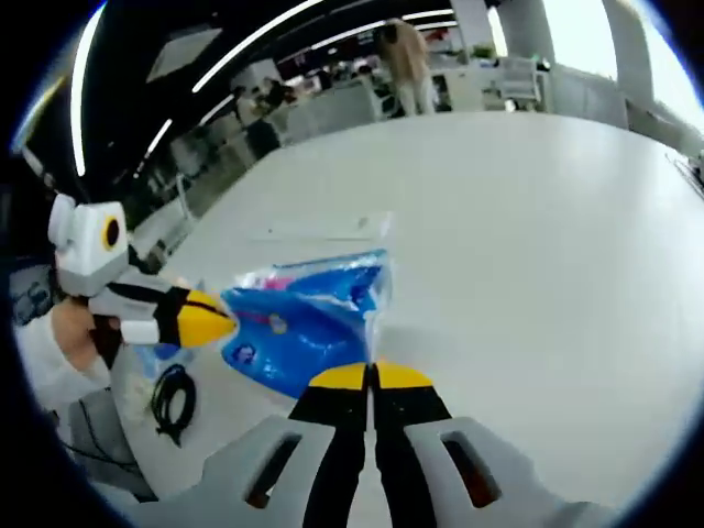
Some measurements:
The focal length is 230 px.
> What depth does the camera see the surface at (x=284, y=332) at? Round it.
6 inches
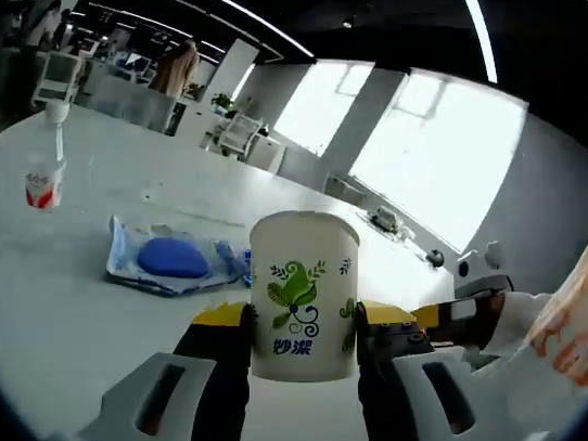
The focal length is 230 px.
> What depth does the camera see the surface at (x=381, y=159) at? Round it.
104 inches
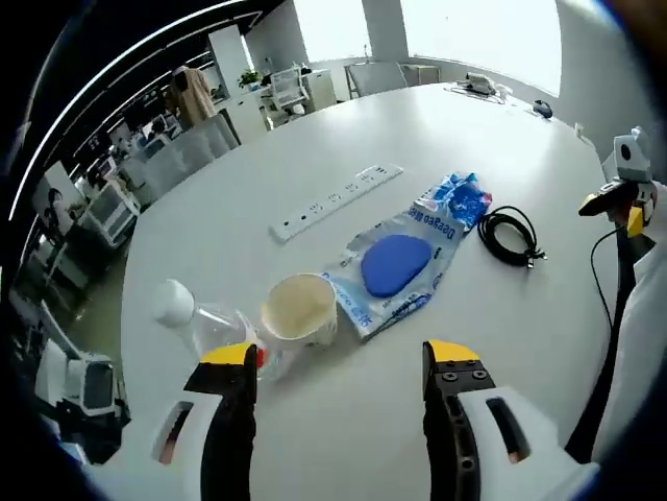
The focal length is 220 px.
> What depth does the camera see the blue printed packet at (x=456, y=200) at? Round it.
13 inches
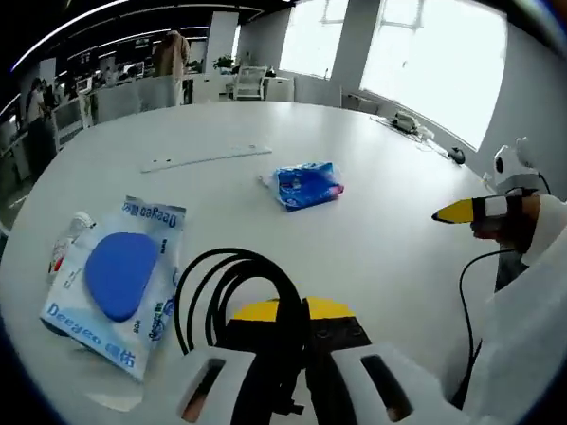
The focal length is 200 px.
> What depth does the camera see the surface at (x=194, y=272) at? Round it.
8 inches
